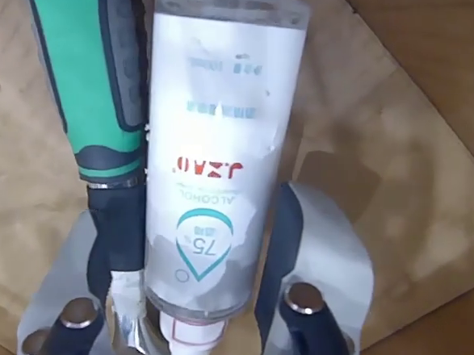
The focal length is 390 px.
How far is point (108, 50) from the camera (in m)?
0.109
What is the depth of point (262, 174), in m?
0.108
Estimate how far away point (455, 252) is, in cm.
15.5
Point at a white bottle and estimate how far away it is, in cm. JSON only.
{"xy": [227, 52], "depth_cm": 9.6}
